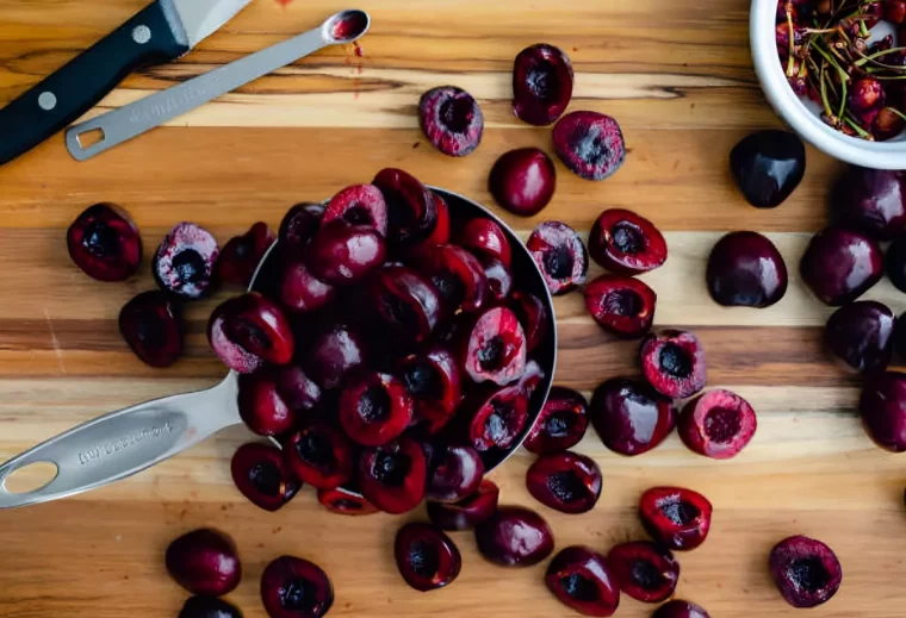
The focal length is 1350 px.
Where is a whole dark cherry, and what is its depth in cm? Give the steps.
Pixel: (631, 416)
Edge pixels: (590, 403), (671, 430)
Span in pixels = sqrt((671 - 590)^2 + (430 - 403)^2) = 85 px
True span: about 2.7 cm
Distance from the camera = focal length * true span / span in pixels = 1350 * 2.7 / 85 = 42.9 cm
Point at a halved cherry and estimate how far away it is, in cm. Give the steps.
Pixel: (405, 303)
Edge pixels: (378, 270), (430, 334)
Span in pixels = sqrt((430 - 378)^2 + (334 - 270)^2) = 82 px
True span: about 2.3 cm
Distance from the camera = focal length * true span / span in pixels = 1350 * 2.3 / 82 = 37.9 cm
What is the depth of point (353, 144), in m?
0.44
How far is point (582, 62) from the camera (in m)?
0.45
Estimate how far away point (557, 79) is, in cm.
43.7
